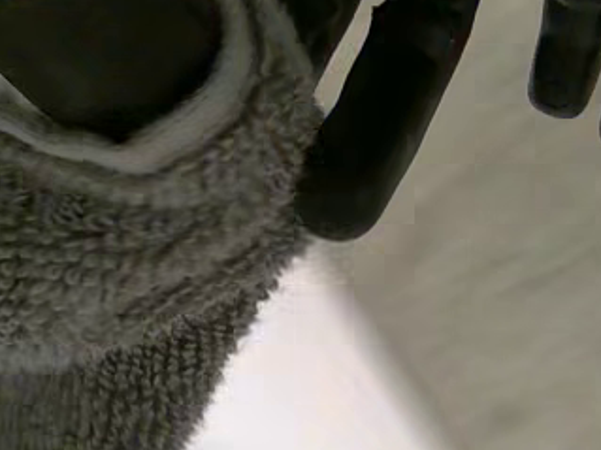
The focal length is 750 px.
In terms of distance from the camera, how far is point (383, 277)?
0.699m

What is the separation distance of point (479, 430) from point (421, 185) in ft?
0.749

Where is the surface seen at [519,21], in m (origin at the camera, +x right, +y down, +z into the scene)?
(0.190, -0.175, 0.654)

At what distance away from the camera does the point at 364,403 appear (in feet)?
2.007

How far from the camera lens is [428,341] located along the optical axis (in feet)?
2.191

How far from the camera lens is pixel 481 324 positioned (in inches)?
25.30

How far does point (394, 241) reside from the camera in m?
0.697

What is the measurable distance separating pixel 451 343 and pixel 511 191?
0.475ft

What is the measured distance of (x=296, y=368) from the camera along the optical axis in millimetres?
570

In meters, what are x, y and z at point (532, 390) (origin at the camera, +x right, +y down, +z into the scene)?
(0.198, 0.141, 0.612)

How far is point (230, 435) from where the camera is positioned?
459 millimetres

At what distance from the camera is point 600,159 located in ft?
1.978

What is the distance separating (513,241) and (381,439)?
0.204 meters

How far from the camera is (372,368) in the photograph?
0.668 m

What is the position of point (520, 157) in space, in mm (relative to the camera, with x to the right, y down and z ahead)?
(191, -58, 640)
